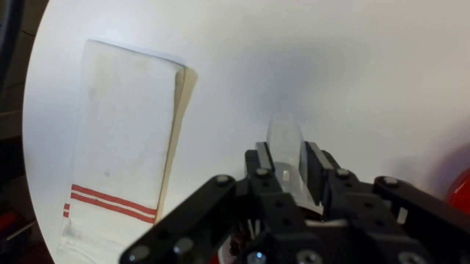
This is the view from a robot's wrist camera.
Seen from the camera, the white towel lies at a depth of 0.38 m.
